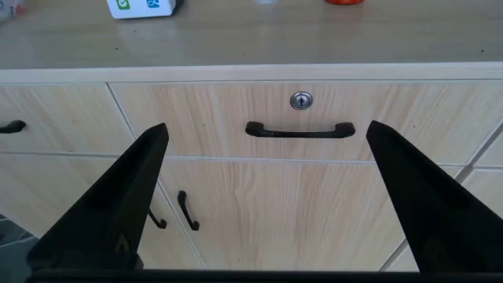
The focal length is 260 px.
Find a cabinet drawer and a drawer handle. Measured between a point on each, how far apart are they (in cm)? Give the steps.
Cabinet drawer: pixel (444, 114), depth ≈ 22.4 cm
Drawer handle: pixel (344, 130), depth ≈ 23.2 cm
Difference across the image ≈ 8.7 cm
Depth difference = 23.2 - 22.4 = 0.8 cm
Straight-line distance = √(difference across the image² + depth difference²) = √(8.7² + 0.8²) = 8.7 cm
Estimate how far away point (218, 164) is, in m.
0.29
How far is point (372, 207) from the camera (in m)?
0.34
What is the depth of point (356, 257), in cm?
44.7
